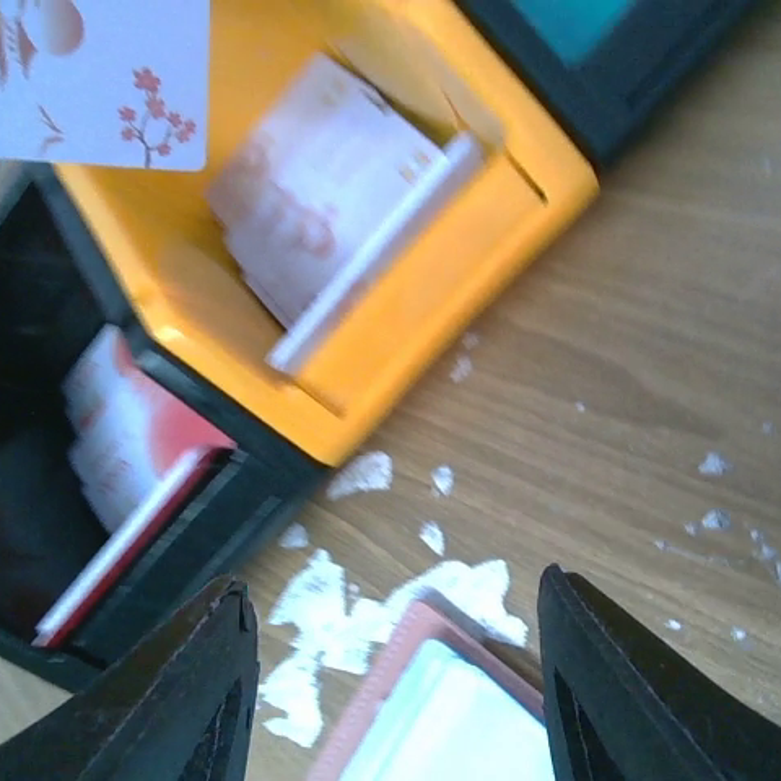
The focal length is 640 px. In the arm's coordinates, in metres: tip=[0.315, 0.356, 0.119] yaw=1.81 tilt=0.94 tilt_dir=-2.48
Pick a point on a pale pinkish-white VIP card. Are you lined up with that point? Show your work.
Pale pinkish-white VIP card: at (93, 82)
Going straight down, the gripper lands at: (578, 622)
Error right in the picture ≈ -0.067 m
Error up in the picture ≈ 0.119 m
Picture right, in the arm's axes = (cos(yaw), sin(yaw)) = (cos(1.81), sin(1.81)) = (-0.237, 0.972)
Picture up, in the arm's axes = (-sin(yaw), cos(yaw)) = (-0.972, -0.237)
Move = error right × picture right + error up × picture up = -0.067 × (-0.237, 0.972) + 0.119 × (-0.972, -0.237) = (-0.100, -0.093) m
Goal = tip + move = (0.315, 0.356) + (-0.100, -0.093) = (0.215, 0.263) m
Length of the move = √((-0.100)² + (-0.093)²) = 0.137 m
Lined up (within 0.02 m)? 0.137 ≥ 0.02, so no
